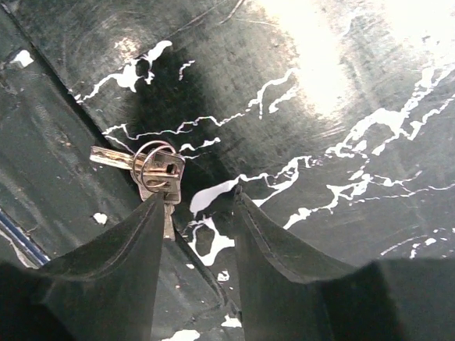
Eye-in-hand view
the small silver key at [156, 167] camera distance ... 0.15 m
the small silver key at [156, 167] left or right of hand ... Left
